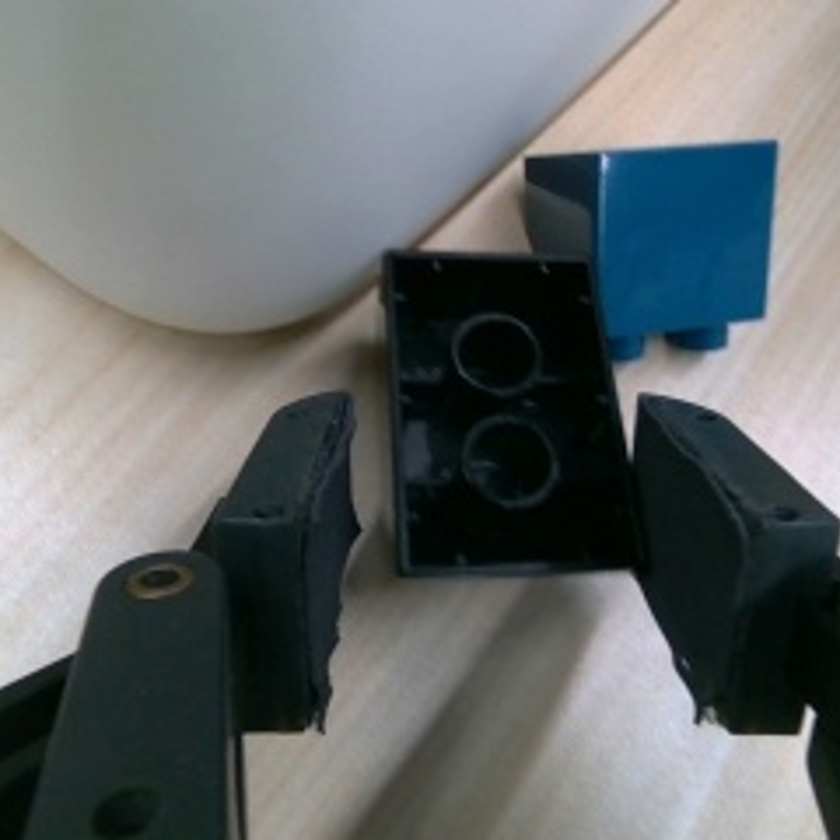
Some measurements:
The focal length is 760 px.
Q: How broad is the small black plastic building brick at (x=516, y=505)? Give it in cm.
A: 2.6cm
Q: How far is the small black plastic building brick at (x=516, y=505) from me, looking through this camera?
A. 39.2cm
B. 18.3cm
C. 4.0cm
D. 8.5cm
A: D
